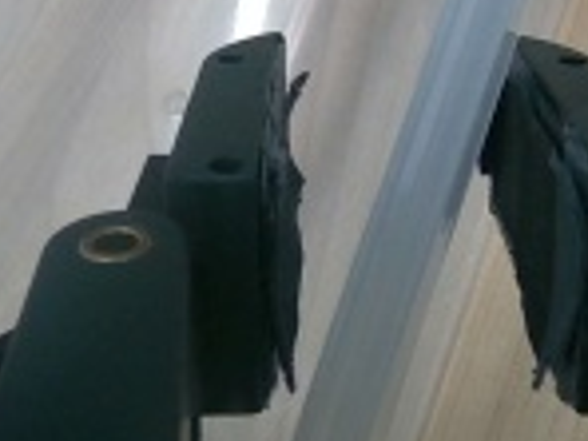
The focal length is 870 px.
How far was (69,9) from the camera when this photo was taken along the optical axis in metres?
0.20

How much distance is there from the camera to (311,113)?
177mm

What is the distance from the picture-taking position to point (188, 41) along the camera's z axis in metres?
0.19

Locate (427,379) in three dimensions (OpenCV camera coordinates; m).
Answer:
(0.024, 0.028, 0.160)

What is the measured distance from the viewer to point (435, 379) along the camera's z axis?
0.16 m

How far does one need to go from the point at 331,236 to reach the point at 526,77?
0.262 feet

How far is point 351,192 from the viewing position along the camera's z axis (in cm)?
17.2

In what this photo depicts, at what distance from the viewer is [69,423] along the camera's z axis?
0.06m

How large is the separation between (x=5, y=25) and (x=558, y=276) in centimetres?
15.8

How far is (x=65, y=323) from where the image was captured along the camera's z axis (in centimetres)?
6.7

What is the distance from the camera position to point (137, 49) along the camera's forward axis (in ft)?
0.63

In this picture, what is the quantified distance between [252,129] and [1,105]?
0.414 ft

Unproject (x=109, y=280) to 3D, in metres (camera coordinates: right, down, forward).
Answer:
(-0.015, 0.005, 0.071)

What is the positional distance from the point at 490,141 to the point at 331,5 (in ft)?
0.29

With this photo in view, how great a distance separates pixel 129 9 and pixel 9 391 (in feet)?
0.48

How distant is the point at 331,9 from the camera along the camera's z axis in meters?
0.18

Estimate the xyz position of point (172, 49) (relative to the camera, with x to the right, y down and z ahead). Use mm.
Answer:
(-27, -38, 189)
